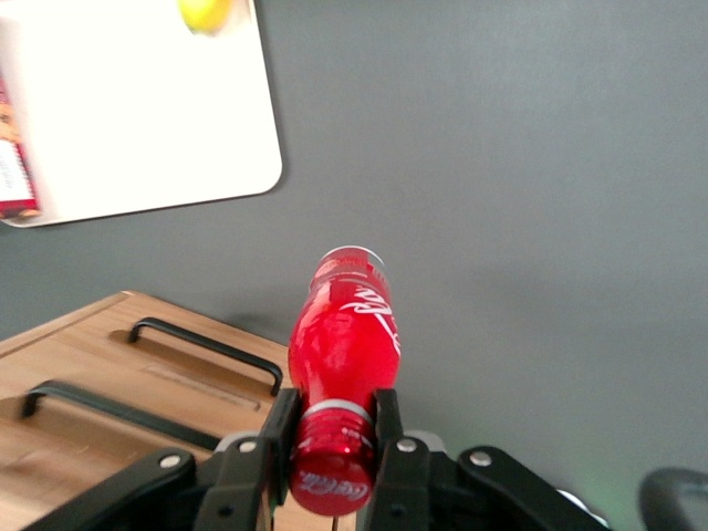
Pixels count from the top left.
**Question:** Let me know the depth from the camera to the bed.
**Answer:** I can't find the bed in this picture.

